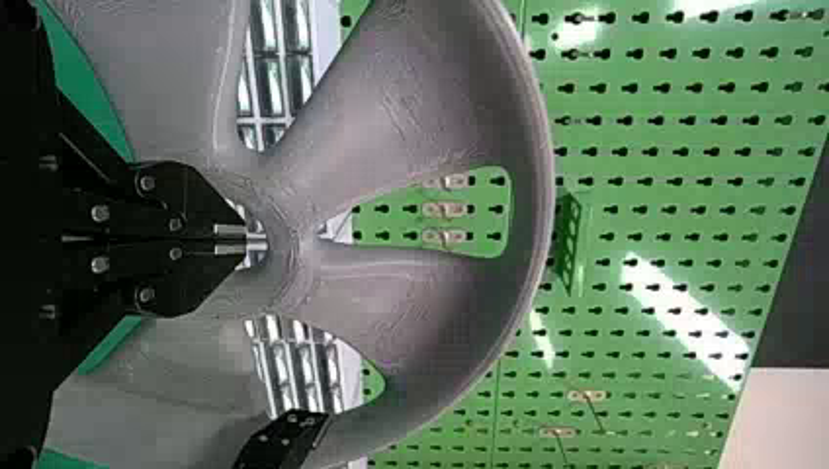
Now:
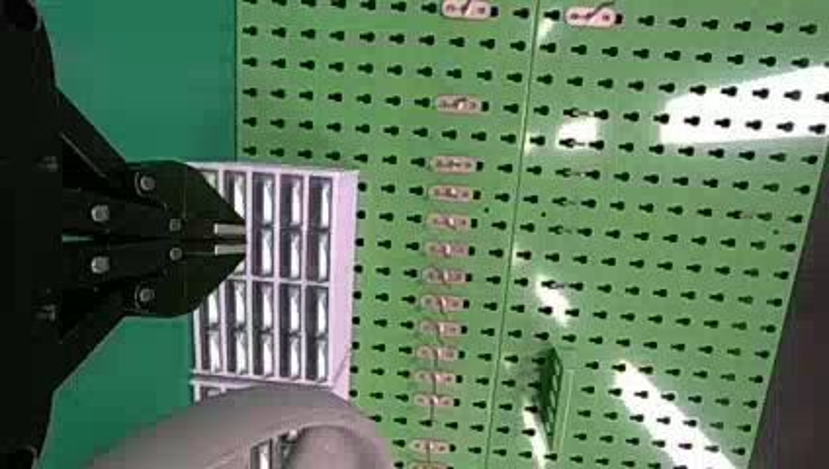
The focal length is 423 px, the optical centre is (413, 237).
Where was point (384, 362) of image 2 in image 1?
[388, 226]
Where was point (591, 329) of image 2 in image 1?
[610, 169]
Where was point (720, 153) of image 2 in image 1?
out of view
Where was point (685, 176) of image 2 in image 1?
out of view
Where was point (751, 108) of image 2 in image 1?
out of view
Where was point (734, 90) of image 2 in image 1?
out of view
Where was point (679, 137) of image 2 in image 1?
out of view
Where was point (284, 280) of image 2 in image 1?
[266, 119]
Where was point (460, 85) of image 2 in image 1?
out of view
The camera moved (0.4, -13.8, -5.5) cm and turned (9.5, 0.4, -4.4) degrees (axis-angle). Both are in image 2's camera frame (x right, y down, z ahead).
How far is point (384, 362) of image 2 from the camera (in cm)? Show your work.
Same point in image 1: (388, 226)
Lens distortion: small
Corrected for the turn = (388, 226) rotated by (-9.5, -0.4, 4.4) degrees = (383, 294)
Parallax in y = 294 - 362 = -68 px
Pixels from centre = 294 - 237 = 57 px
Depth = (focal length · move down - pixels from centre · move ahead) / parallax = (423 · (-13.8) - 57 · (-5.5)) / (-68) = (-5837.4 - (-313.5)) / (-68) = -5523.9 / (-68) = 81.2 cm
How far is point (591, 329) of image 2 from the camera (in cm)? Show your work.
Same point in image 1: (610, 169)
Lens distortion: small
Corrected for the turn = (610, 169) rotated by (-9.5, -0.4, 4.4) degrees = (606, 255)
Parallax in y = 255 - 329 = -74 px
Pixels from centre = 255 - 237 = 18 px
Depth = (focal length · move down - pixels from centre · move ahead) / parallax = (423 · (-13.8) - 18 · (-5.5)) / (-74) = (-5837.4 - (-99)) / (-74) = -5738.4 / (-74) = 77.5 cm
